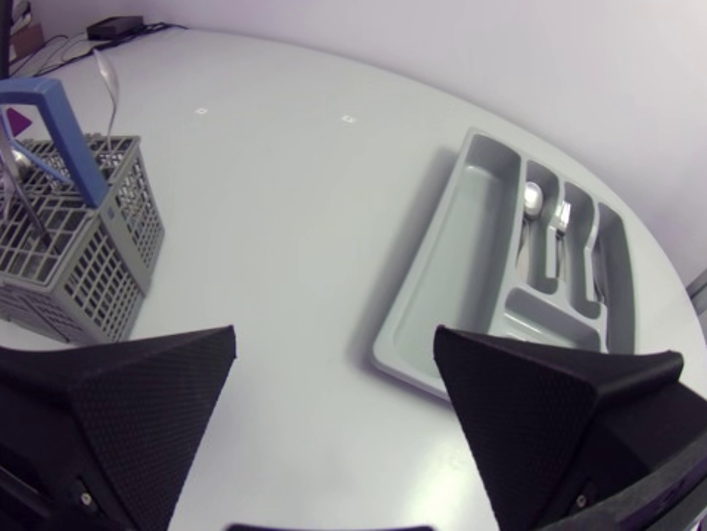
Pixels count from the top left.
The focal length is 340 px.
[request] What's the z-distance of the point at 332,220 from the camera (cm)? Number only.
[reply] 35.5
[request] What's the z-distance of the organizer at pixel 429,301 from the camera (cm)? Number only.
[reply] 31.3
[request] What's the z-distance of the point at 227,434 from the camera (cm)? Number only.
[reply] 21.6
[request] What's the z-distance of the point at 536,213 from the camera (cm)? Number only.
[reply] 40.8
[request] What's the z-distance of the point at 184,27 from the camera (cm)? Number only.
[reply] 74.1
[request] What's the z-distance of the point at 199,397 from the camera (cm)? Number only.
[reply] 7.6
